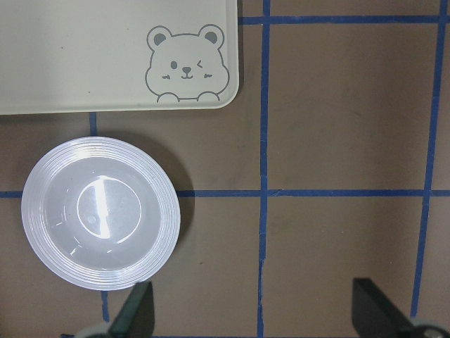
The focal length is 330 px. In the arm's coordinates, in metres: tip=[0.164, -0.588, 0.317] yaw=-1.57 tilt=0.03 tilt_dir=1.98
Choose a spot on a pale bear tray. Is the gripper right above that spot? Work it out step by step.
Pale bear tray: at (80, 55)
Spot straight below the gripper: (241, 185)
Gap right in the picture: about -0.219 m
Gap up in the picture: about 0.187 m
Picture right, in the arm's axes = (cos(yaw), sin(yaw)) = (cos(-1.57), sin(-1.57)) = (0.001, -1.000)
Picture up, in the arm's axes = (-sin(yaw), cos(yaw)) = (1.000, 0.001)
Move = gap right * picture right + gap up * picture up = -0.219 * (0.001, -1.000) + 0.187 * (1.000, 0.001) = (0.187, 0.219) m
Goal = tip + move = (0.164, -0.588) + (0.187, 0.219) = (0.351, -0.369) m
Length of the move = sqrt(0.187^2 + 0.219^2) = 0.288 m
Lined up (within 0.02 m)? 0.288 >= 0.02, so no
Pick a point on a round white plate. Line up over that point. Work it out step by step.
Round white plate: at (100, 207)
Spot straight below the gripper: (241, 185)
Gap right in the picture: about -0.209 m
Gap up in the picture: about -0.028 m
Picture right, in the arm's axes = (cos(yaw), sin(yaw)) = (cos(-1.57), sin(-1.57)) = (0.001, -1.000)
Picture up, in the arm's axes = (-sin(yaw), cos(yaw)) = (1.000, 0.001)
Move = gap right * picture right + gap up * picture up = -0.209 * (0.001, -1.000) + (-0.028) * (1.000, 0.001) = (-0.028, 0.209) m
Goal = tip + move = (0.164, -0.588) + (-0.028, 0.209) = (0.136, -0.379) m
Length of the move = sqrt((-0.028)^2 + 0.209^2) = 0.211 m
Lined up before the move (within 0.02 m)? 0.211 >= 0.02, so no
